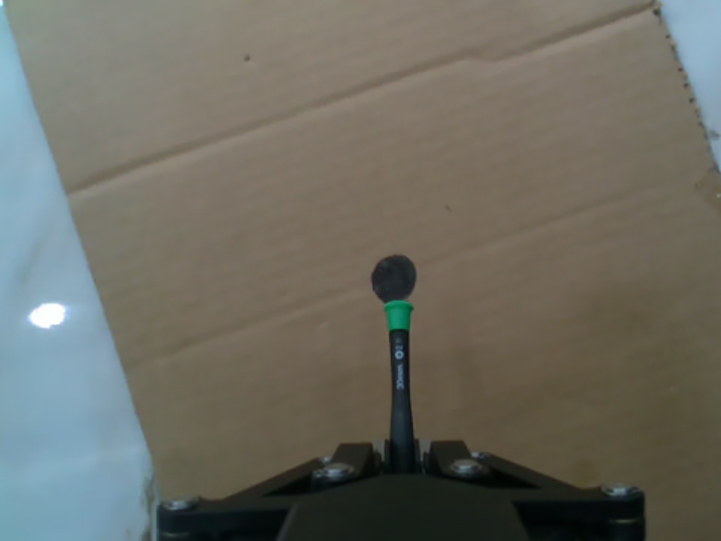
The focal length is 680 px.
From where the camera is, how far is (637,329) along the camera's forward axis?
0.300 m

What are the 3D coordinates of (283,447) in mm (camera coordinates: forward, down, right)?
(318, 81, -35)

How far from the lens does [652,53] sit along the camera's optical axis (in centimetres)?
30.2

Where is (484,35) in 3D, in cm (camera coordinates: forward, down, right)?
(31.0, -10.9, 5.7)

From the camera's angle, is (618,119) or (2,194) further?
(2,194)

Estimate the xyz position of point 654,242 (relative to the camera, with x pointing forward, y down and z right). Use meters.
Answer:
(0.301, -0.013, 0.134)

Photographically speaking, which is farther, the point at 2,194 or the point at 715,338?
the point at 2,194

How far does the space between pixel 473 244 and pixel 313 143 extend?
89mm

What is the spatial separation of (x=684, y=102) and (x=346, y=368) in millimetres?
197

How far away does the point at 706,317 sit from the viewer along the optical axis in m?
0.298

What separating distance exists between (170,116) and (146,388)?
128mm

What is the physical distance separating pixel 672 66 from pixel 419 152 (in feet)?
0.400

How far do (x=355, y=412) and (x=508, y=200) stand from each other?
4.74 inches

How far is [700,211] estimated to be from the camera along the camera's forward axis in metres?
0.299

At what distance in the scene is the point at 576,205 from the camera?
0.305 meters

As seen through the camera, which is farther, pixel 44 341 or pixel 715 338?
pixel 44 341

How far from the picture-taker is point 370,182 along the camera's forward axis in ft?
1.036

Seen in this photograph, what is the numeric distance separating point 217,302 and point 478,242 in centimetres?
12.5

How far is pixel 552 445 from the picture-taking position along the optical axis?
0.994 ft

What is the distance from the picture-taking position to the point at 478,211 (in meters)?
0.310

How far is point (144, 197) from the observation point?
0.328 m
